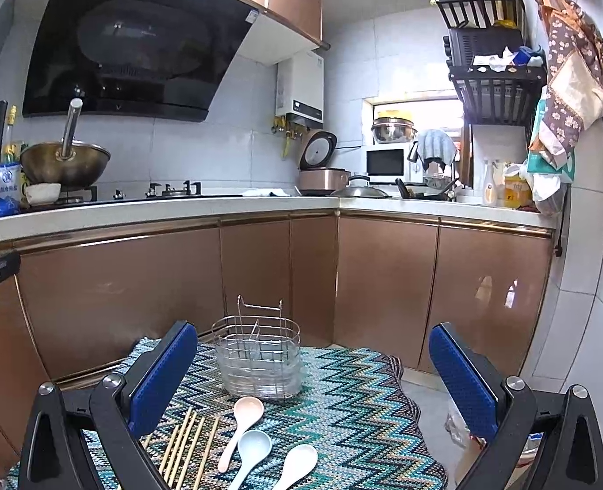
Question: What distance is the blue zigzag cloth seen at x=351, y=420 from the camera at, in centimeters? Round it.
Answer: approximately 37 centimeters

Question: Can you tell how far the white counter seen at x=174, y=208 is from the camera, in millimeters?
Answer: approximately 623 millimeters

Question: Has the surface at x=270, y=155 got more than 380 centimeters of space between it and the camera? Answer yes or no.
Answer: no

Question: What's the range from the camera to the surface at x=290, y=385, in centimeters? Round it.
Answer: approximately 42 centimeters

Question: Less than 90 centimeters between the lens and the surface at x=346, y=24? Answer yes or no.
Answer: no

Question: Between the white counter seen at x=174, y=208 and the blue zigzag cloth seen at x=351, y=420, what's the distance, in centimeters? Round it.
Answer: approximately 60 centimeters

